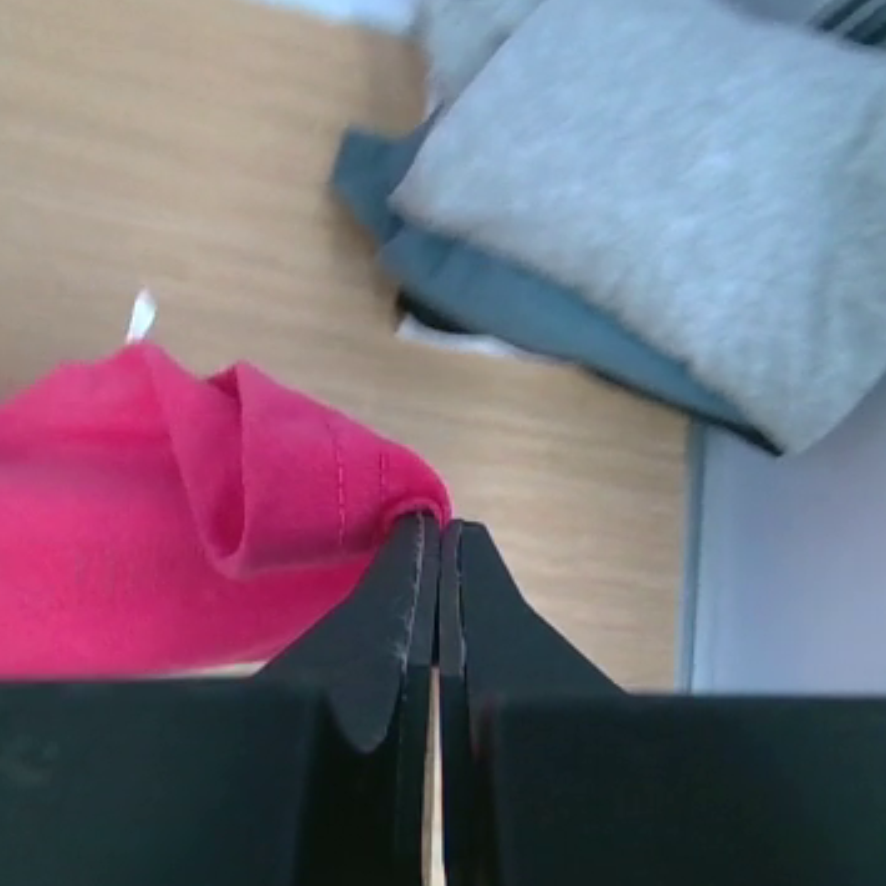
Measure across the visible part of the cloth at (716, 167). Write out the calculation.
True size: about 14.7 cm
Endpoints: (623, 321), (802, 29)
Apparent size = sqrt((802 - 623)^2 + (321 - 29)^2) = 342 px
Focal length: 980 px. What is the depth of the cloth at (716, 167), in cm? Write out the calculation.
Distance from the camera = focal length * true size / apparent size = 980 * 14.7 / 342 = 42.1 cm
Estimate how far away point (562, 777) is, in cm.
3.3
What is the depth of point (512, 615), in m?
0.101
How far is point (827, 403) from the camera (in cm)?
42.1
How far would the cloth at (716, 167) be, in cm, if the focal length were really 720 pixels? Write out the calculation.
Distance from the camera = focal length * true size / apparent size = 720 * 14.7 / 342 = 30.9 cm
